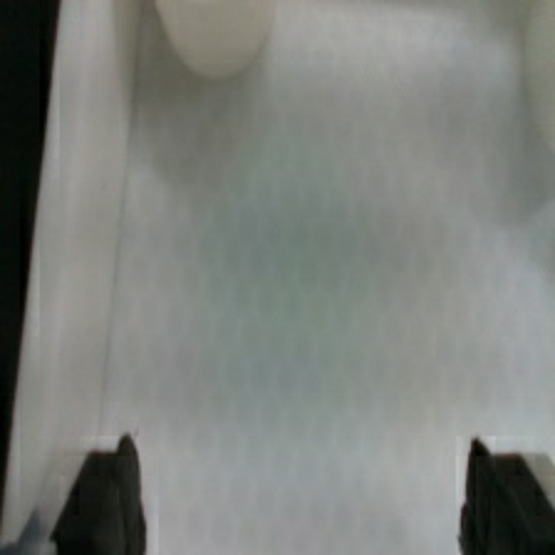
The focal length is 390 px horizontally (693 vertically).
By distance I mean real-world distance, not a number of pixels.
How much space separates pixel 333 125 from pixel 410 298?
0.169 feet

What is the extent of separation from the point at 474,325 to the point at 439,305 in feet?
0.048

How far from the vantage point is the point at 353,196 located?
0.534 feet

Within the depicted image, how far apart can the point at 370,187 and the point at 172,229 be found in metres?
0.083

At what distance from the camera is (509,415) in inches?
6.26

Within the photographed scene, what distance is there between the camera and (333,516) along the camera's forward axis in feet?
0.512

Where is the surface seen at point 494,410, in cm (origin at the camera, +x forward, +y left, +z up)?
(15.9, -8.6, -3.1)

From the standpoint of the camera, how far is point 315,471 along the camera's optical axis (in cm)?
15.7

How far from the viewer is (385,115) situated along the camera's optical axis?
0.540ft

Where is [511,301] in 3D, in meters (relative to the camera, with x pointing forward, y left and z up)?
(0.161, -0.094, -0.006)

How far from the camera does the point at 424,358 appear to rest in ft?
0.525

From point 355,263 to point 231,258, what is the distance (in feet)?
0.168

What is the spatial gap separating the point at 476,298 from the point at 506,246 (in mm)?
18

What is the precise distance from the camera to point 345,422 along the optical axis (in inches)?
6.22

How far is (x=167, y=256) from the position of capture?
0.524 ft

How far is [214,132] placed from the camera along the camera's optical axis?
0.163 metres

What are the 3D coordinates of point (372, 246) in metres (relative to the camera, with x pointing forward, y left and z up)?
(0.162, -0.038, 0.006)

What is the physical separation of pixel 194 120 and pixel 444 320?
0.113 metres
